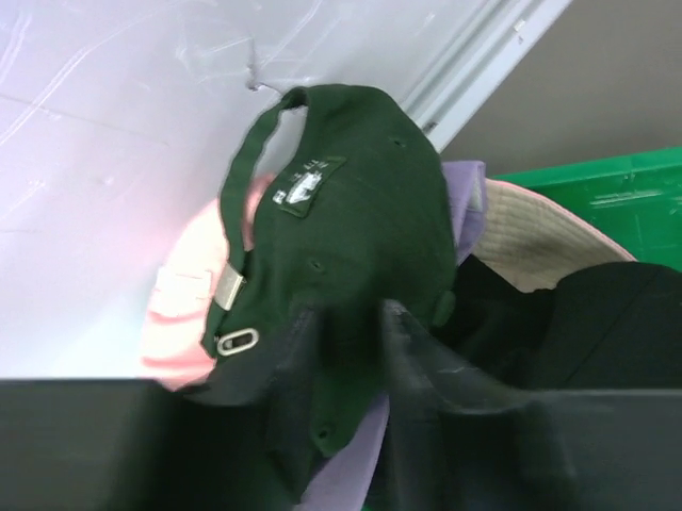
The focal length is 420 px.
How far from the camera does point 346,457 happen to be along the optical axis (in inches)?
6.59

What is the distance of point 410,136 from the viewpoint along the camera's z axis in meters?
0.182

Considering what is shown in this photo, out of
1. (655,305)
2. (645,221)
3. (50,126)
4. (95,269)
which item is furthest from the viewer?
(95,269)

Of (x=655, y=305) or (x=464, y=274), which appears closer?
(x=655, y=305)

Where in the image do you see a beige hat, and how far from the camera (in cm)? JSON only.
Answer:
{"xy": [533, 240], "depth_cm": 23.9}

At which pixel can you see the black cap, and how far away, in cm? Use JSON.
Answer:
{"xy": [351, 213], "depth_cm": 15.9}

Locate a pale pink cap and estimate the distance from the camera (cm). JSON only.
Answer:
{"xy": [197, 287], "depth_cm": 23.6}

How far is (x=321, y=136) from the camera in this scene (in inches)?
7.43

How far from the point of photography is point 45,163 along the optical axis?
225 mm

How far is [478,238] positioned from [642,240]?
12.0cm

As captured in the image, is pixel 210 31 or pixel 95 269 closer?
pixel 210 31

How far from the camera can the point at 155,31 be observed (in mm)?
217

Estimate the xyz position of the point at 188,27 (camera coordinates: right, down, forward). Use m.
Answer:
(-0.087, -0.126, 0.227)

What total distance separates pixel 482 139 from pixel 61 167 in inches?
11.42

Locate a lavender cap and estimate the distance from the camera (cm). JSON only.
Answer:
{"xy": [464, 202], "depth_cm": 20.9}

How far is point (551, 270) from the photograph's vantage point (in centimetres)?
24.1

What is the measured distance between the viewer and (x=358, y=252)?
15.5 cm

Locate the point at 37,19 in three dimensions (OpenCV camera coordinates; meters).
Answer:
(-0.136, -0.104, 0.181)

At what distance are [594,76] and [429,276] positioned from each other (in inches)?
9.75

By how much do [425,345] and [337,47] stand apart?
0.915 ft

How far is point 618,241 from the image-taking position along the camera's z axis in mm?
283

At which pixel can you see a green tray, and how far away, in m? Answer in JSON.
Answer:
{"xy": [629, 202], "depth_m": 0.272}
